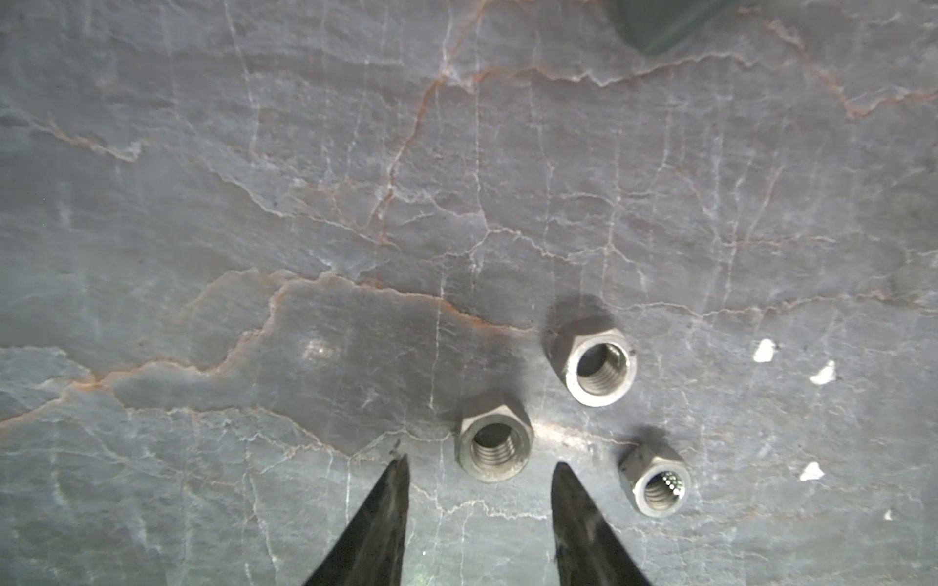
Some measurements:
What width must the gripper clear to close on the shiny silver hexagonal nut seen at (594, 361)?
About 2.6 cm
Give me the depth of the shiny silver hexagonal nut seen at (594, 361).
About 11.4 cm
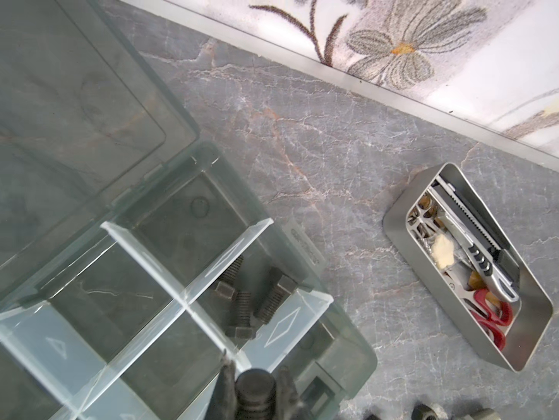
What width must the gripper clear to close on the grey organizer box seen at (534, 307)?
About 9.7 cm
Give me the depth of the grey organizer box seen at (534, 307).
About 28.4 cm
